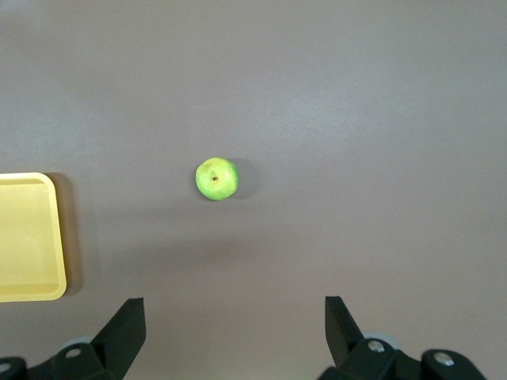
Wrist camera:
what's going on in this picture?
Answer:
a green apple and a yellow tray sit on a plain grey surface, with two black gripper fingers showing along the bottom edge.
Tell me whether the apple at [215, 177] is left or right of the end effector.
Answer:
left
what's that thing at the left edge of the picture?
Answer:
it's a yellow tray with rounded corners, partly cut off by the edge.
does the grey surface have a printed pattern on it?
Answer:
no, it's plain, with just some soft shadows and shine.
